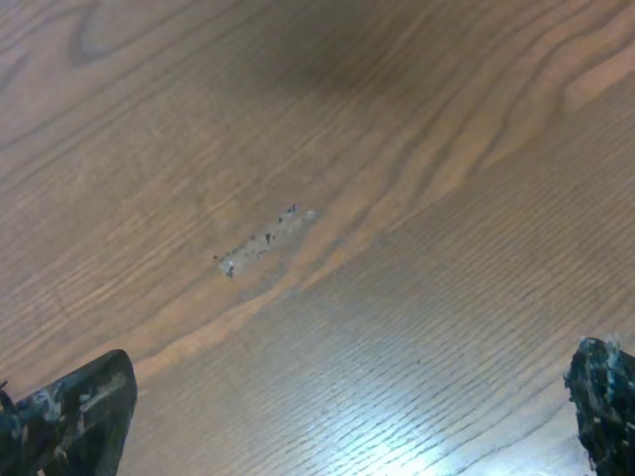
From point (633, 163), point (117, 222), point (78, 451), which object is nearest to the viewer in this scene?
point (78, 451)

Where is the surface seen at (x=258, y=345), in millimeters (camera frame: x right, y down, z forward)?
(-43, 79, 319)

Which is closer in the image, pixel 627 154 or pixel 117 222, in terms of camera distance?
pixel 627 154

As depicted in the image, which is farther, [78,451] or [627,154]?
[627,154]

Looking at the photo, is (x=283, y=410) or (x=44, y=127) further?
(x=44, y=127)

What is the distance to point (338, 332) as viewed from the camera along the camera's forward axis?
0.31 meters

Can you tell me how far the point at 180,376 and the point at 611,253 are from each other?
1.049 feet

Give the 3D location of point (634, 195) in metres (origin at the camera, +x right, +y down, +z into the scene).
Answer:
(0.214, -0.029, 0.275)

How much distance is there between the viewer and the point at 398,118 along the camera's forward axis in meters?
0.31

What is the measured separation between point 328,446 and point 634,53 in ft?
1.14

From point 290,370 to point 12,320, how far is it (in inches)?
9.15

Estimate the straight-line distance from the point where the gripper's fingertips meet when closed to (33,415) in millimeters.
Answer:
57

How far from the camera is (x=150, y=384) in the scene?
1.096 ft

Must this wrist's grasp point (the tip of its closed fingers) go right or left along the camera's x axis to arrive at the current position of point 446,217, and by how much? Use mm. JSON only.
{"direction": "right", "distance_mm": 85}

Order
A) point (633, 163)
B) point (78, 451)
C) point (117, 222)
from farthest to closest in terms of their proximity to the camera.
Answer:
point (117, 222) > point (633, 163) > point (78, 451)

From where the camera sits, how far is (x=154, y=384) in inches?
13.14

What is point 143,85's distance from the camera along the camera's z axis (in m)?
0.35

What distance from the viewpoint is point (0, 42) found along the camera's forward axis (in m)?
0.37

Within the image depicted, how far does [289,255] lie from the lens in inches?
12.53

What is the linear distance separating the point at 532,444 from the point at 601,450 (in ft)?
0.80

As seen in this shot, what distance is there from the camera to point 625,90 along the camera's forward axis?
10.99 inches

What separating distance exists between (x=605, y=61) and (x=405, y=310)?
22.2 centimetres

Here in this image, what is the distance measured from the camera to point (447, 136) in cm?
30.0

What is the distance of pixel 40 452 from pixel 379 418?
0.26 metres

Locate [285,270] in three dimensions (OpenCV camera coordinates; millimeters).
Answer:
(-23, 24, 318)

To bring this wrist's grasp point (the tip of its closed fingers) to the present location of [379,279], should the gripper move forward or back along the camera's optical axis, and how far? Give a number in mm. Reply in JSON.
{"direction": "forward", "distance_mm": 210}

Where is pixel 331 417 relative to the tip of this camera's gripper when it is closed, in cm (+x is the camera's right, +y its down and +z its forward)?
(0.5, 9.4, 21.2)
